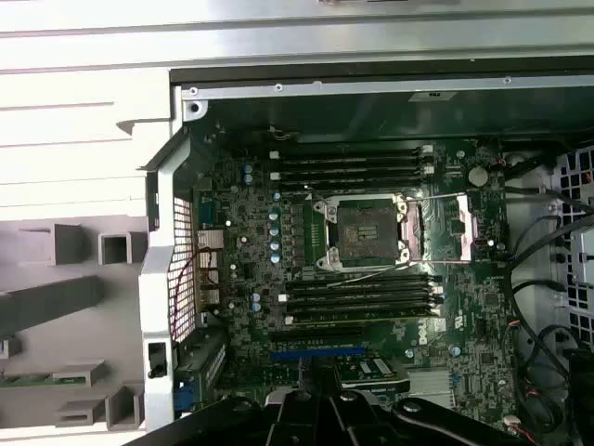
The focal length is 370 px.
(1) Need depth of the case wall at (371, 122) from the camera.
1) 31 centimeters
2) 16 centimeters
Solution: 1
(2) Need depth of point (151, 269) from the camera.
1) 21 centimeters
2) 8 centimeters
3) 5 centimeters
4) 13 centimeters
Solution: 1
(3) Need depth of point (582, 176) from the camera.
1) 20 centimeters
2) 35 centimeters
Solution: 2
